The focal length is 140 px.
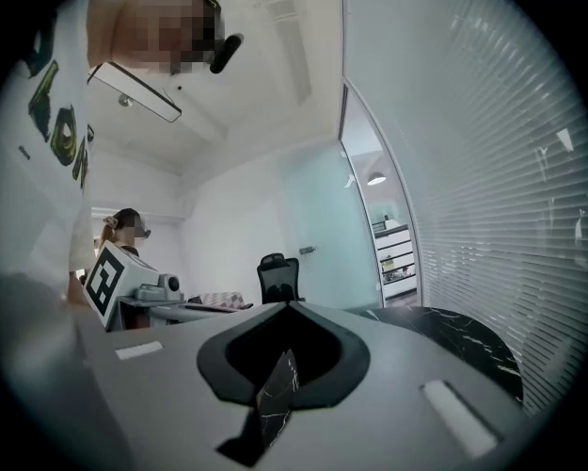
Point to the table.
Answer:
(452, 337)

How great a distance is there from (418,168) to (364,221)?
0.953 m

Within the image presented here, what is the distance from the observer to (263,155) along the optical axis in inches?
64.89

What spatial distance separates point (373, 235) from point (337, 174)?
79.7cm

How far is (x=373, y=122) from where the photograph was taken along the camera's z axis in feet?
2.502

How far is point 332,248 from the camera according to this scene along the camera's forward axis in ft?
4.900

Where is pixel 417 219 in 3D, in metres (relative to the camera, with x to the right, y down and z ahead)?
(0.681, -0.089, 0.641)

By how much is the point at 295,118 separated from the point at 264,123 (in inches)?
16.73

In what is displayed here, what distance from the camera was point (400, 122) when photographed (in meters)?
0.522

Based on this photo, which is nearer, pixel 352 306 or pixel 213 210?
pixel 352 306

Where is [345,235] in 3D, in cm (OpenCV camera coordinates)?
(55.6, 0.6, 147.9)

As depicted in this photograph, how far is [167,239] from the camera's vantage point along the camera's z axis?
180.3 cm

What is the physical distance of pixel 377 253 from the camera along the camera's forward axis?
1411 mm

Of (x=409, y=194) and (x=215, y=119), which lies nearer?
(x=409, y=194)

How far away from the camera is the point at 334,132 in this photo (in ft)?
4.794

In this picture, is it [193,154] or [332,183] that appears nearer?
[332,183]

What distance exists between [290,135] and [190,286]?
8.617 feet

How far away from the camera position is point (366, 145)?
150.4 cm
